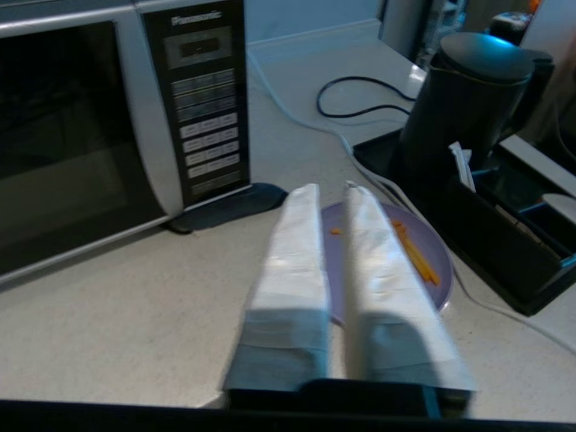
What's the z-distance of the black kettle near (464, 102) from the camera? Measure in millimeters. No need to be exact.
The depth is 469 millimeters.
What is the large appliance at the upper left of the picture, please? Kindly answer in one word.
Microwave
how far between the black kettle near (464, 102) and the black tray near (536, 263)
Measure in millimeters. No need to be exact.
About 208 millimeters apart.
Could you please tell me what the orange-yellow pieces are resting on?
The orange-yellow pieces are resting on a purple plate.
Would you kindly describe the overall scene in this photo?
The photo shows a light-coloured countertop seen from above, with a gripper wrapped in white material reaching in from the bottom. An appliance with a dark door and a keypad stands on the left, and a dark kettle and an organiser tray are on the right. Cables run across the counter, and a round dish holding a few orange-yellow pieces sits beneath the gripper.
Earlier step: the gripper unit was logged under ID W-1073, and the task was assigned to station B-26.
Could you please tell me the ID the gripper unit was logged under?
W-1073
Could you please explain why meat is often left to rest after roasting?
Resting lets the juices settle back through the meat, so less is lost when it is carved.
